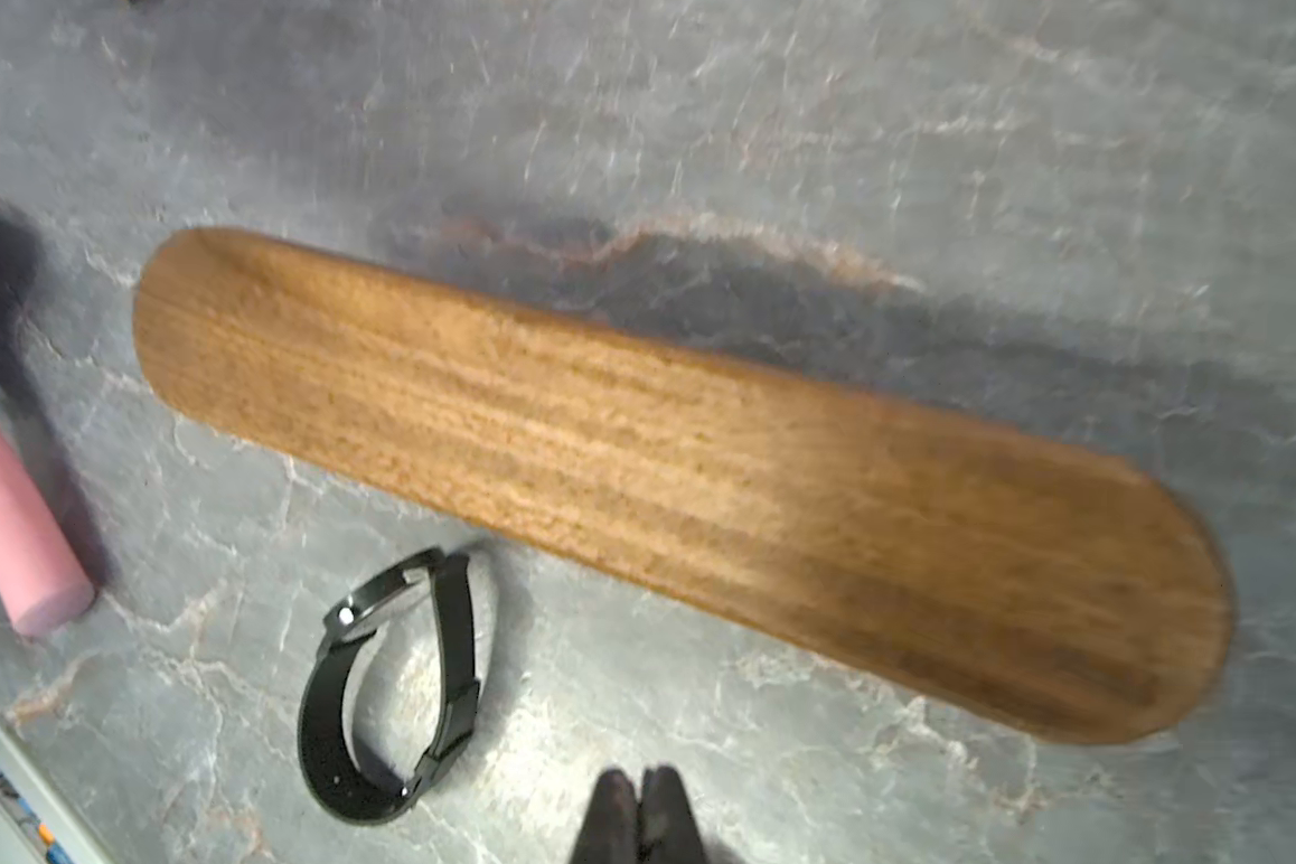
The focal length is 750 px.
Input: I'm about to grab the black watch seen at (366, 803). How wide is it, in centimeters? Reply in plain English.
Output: The width of the black watch seen at (366, 803) is 5.5 centimeters.
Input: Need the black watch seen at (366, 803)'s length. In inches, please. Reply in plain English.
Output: A ruler laid along the black watch seen at (366, 803) would read about 3.2 inches.
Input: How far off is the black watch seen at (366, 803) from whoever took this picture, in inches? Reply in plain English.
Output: Relative to the camera, the black watch seen at (366, 803) sits at a depth of 9.3 inches.
